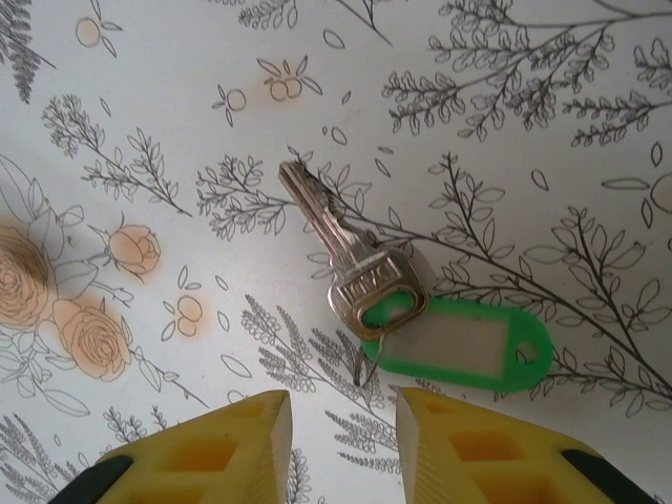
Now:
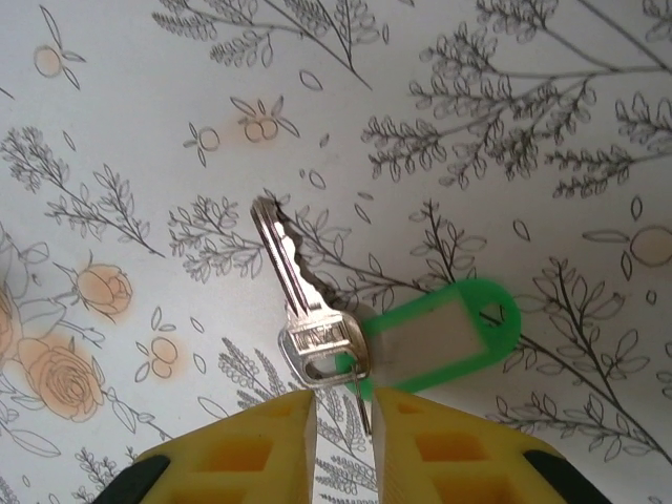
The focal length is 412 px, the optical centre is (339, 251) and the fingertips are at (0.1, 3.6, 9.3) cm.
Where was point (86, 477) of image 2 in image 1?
[113, 436]
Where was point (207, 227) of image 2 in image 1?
[233, 185]
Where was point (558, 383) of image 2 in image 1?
[578, 336]
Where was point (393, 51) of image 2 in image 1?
[413, 8]
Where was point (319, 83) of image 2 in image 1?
[342, 42]
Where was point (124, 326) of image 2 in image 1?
[152, 285]
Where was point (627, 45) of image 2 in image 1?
out of view
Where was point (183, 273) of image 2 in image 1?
[209, 231]
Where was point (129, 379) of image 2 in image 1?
[156, 338]
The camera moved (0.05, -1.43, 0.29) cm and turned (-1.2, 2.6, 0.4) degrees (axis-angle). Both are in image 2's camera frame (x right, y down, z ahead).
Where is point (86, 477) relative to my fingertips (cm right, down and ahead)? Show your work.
Match in image 1: (113, 436)
Lens distortion: small
Corrected for the turn = (113, 436) rotated by (1.2, -2.6, -0.4) degrees = (92, 432)
Parallax in y = 432 − 477 = -45 px
Pixels from centre = 432 − 251 = 181 px
Depth = (focal length × move down − pixels from centre × move ahead) ÷ parallax = (412 × (-1.43) − 181 × 0.29) ÷ (-45) = (-589.16 − 52.49) ÷ (-45) = -641.65 ÷ (-45) = 14.3 cm
Right of the camera ≈ -8.9 cm
Down from the camera ≈ 8.0 cm
From the fingertips = (right, down, depth) − fingertips = (-8.9, 8.0, 14.3) − (0.1, 3.6, 9.3) = (-9.0, 4.4, 5.0) cm
Between the fingers? no
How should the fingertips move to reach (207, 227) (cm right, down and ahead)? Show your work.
Match in image 1: (233, 185)
Lens distortion: small
Corrected for the turn = (233, 185) rotated by (1.2, -2.6, -0.4) degrees = (212, 176)
Parallax in y = 176 − 227 = -51 px
Pixels from centre = 176 − 251 = -75 px
Depth = (focal length × move down − pixels from centre × move ahead) ÷ parallax = (412 × (-1.43) − (-75) × 0.29) ÷ (-51) = (-589.16 − (-21.75)) ÷ (-51) = -567.41 ÷ (-51) = 11.1 cm
Right of the camera = (x − centre x) × depth ÷ focal length = (207 − 339) × 11.1 ÷ 412 = -3.6 cm
Down from the camera = (y − centre y) × depth ÷ focal length = (227 − 251) × 11.1 ÷ 412 = -0.6 cm
From the fingertips = (right, down, depth) − fingertips = (-3.6, -0.6, 11.1) − (0.1, 3.6, 9.3) = (-3.7, -4.2, 1.8) cm
Between the fingers? no
